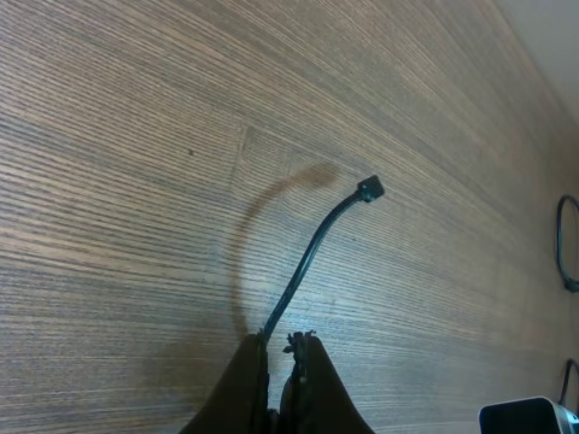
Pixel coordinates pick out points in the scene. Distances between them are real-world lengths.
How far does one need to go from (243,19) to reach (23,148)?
0.453 feet

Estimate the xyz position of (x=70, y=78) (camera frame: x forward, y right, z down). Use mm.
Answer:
(168, -96, -60)

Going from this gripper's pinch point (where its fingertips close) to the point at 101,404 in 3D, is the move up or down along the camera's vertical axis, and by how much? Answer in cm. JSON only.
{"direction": "down", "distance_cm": 5.2}

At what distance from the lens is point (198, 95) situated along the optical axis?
0.21 m

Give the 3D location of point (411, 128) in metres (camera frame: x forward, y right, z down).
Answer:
(0.341, 0.106, -0.077)

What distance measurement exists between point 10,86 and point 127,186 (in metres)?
0.06

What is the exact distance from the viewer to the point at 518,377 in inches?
19.74

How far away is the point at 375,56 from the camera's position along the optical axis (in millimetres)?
307

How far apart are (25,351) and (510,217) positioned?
19.79 inches

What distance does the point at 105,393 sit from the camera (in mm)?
177

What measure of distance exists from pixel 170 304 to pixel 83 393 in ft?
0.18

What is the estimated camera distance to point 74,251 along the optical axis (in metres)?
0.17

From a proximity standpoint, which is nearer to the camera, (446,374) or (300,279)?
(300,279)

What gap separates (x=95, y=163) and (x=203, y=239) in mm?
65

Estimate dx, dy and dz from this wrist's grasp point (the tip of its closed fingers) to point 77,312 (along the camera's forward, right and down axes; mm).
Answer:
(75, -91, 8)

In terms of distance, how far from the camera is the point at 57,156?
0.17 m

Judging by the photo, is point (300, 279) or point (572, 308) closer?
point (300, 279)

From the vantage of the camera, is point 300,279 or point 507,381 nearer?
point 300,279

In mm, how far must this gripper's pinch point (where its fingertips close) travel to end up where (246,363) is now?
19

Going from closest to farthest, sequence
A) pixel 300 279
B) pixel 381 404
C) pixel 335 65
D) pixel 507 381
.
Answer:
pixel 300 279 → pixel 335 65 → pixel 381 404 → pixel 507 381

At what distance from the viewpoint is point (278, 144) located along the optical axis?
244mm

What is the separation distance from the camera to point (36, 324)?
0.16m

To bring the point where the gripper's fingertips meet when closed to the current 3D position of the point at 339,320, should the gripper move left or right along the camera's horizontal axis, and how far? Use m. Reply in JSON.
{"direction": "right", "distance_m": 0.038}

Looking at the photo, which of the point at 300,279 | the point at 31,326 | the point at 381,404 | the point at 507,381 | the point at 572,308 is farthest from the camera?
the point at 572,308

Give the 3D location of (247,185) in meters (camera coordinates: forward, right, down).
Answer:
(0.229, -0.024, -0.019)

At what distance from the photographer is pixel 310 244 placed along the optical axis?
26.1cm

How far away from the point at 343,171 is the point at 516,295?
35.5 cm
